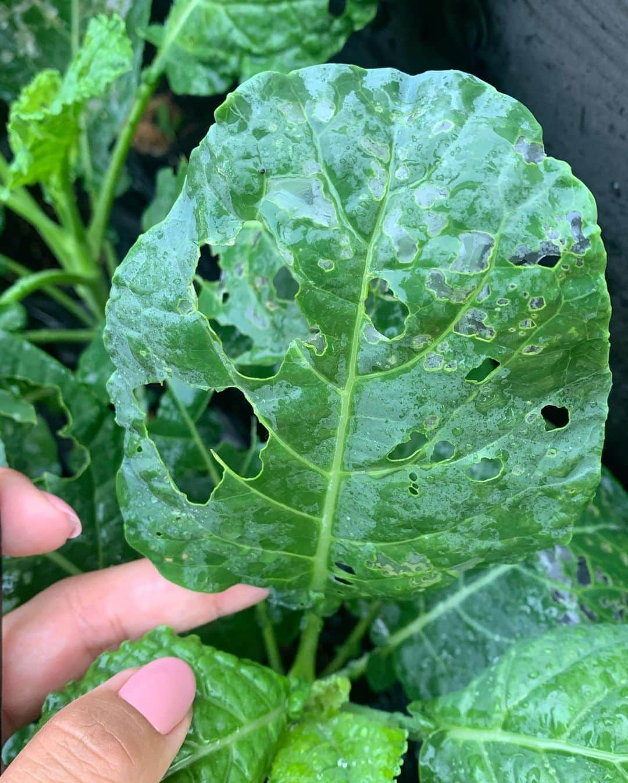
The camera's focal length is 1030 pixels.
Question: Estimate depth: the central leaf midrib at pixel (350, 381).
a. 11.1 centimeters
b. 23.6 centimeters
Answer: b.

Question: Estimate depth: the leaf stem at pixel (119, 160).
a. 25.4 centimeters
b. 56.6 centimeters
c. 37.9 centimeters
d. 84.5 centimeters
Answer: c.

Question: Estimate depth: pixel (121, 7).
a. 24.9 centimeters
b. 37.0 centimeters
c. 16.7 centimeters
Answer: b.

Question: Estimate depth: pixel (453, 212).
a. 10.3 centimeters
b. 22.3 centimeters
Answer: b.

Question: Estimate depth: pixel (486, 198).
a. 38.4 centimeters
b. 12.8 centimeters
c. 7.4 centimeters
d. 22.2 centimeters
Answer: d.

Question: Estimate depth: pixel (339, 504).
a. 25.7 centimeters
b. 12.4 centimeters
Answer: a.

